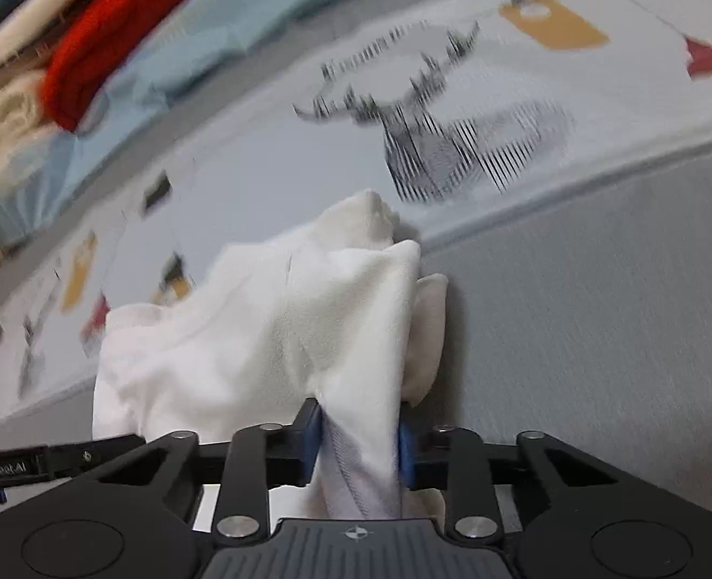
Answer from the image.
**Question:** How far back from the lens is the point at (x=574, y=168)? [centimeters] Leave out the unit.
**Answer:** 18.9

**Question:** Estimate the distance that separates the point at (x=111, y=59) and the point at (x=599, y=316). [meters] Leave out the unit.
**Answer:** 0.844

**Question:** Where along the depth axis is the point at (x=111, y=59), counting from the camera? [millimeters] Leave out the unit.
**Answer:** 575

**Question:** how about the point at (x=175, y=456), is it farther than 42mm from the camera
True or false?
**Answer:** True

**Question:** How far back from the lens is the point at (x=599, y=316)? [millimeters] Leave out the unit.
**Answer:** 152

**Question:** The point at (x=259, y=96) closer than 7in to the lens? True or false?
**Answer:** False

